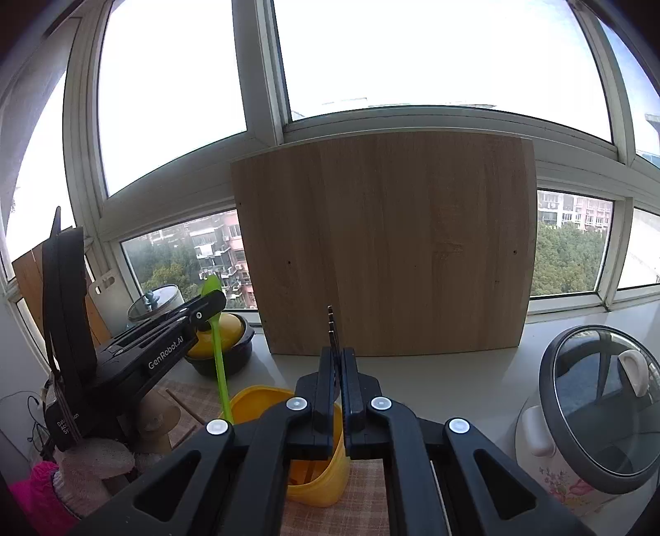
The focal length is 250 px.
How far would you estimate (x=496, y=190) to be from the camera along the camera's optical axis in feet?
1.088

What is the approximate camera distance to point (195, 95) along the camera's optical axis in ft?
1.282

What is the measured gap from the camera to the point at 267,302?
1.623ft

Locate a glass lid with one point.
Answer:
[594,412]

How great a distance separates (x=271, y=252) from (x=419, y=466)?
1.436 feet

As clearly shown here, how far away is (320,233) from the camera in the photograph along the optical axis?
0.422 metres

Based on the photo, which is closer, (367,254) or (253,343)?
(367,254)

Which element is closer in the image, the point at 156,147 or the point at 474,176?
the point at 474,176

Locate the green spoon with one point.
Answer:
(218, 363)

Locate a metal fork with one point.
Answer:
(332,330)

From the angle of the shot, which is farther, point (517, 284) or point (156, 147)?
point (156, 147)

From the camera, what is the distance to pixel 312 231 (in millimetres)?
424

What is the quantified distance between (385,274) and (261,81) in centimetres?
43.0

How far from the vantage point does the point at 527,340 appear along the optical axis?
0.430m

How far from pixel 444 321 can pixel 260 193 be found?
40.8cm

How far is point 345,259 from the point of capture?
43.0 centimetres

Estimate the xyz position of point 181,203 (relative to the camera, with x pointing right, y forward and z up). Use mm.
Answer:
(-344, 483, 189)

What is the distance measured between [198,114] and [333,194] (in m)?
0.385

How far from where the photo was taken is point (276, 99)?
0.383 meters

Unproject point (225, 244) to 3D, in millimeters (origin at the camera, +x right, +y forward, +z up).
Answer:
(-273, 600, 107)
